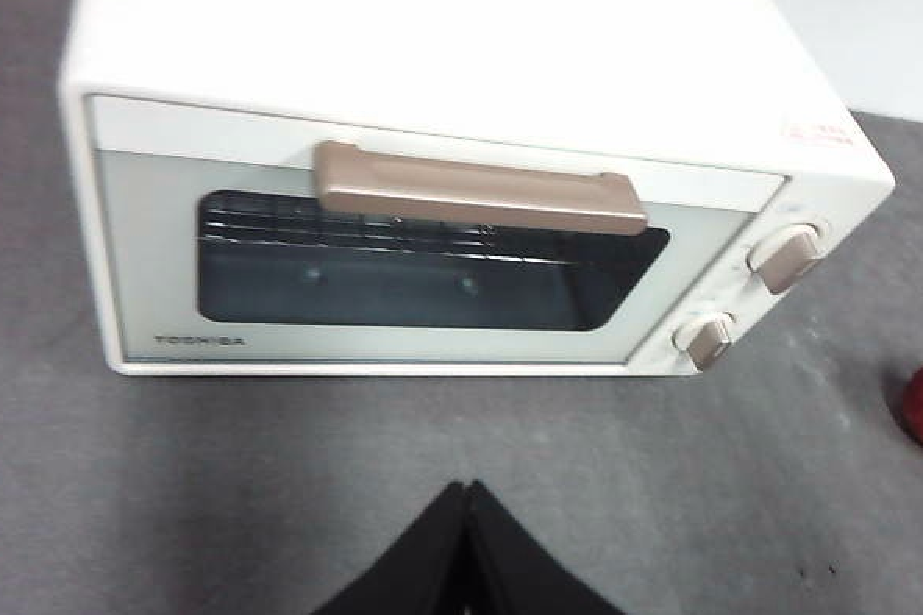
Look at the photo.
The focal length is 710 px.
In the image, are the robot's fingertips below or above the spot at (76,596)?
Above.
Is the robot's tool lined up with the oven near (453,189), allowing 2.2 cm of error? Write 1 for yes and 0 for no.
0
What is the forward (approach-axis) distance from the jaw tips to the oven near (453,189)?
Around 6.8 in.
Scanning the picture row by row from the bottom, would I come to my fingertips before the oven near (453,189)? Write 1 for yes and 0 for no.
1.
